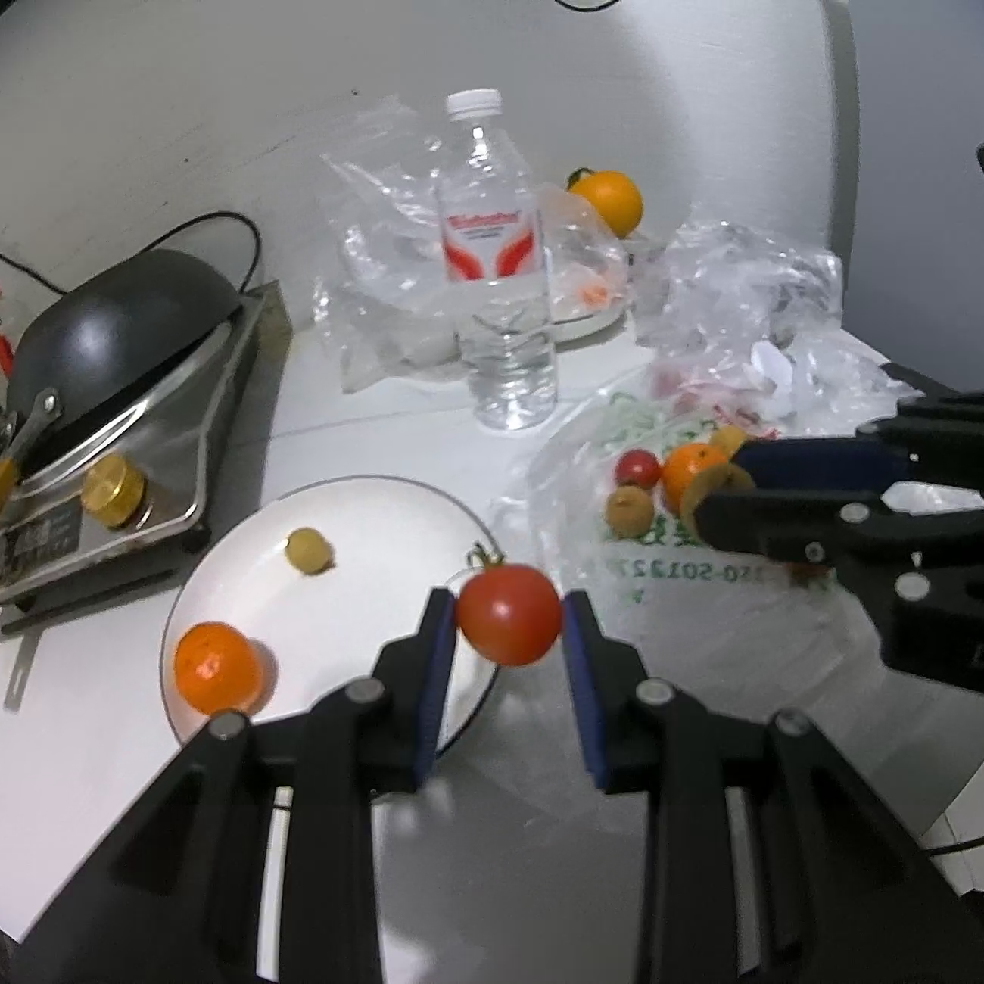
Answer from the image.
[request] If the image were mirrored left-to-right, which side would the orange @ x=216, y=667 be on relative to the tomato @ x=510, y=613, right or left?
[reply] right
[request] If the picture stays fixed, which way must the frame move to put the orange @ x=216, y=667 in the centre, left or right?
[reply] left
